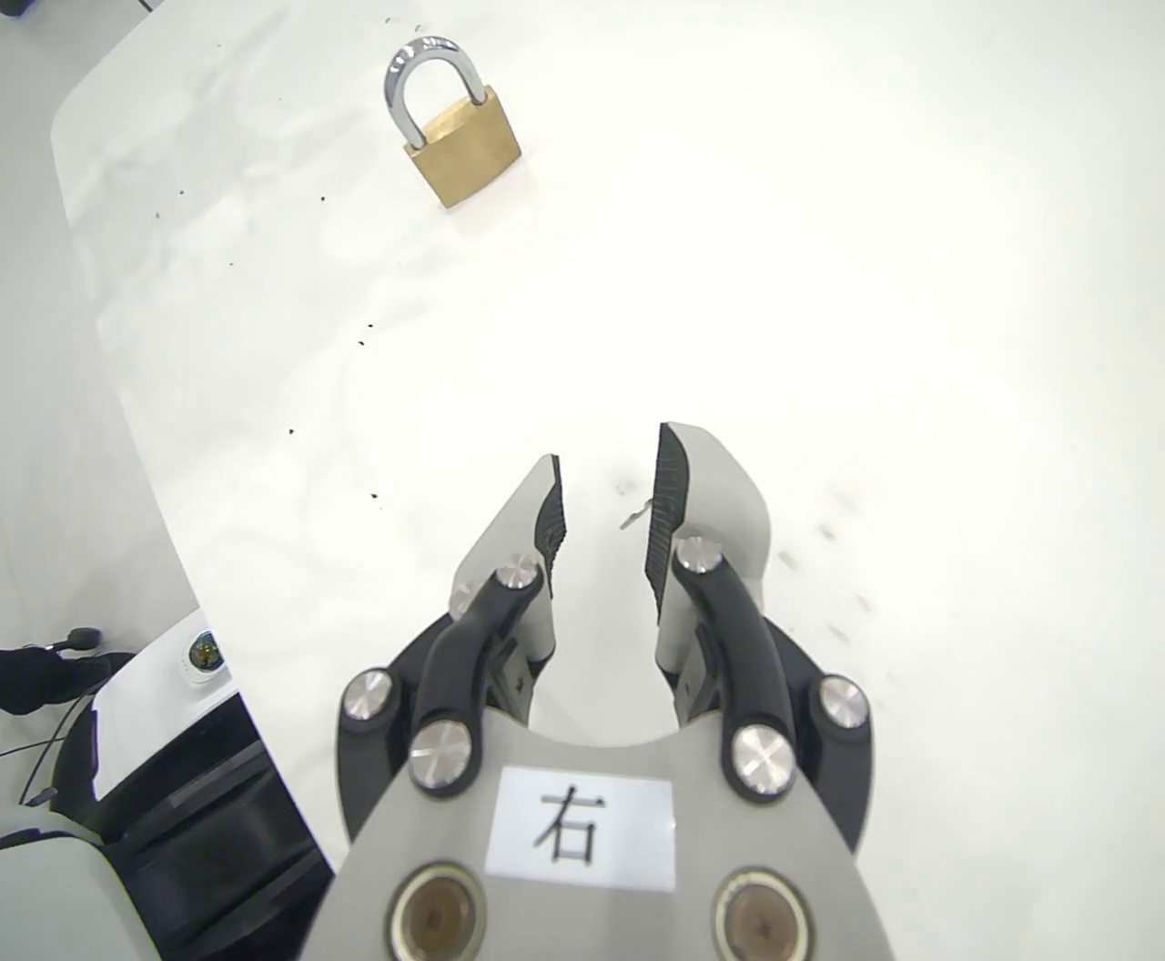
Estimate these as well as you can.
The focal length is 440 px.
I'd like to know the width of the brass padlock. Give it in inches. 1.6 in
How far does the brass padlock extend at its longest? Give it in inches. 2.4 in
Along the viewing direction, how far away is the brass padlock? Give it in inches. 7.1 in
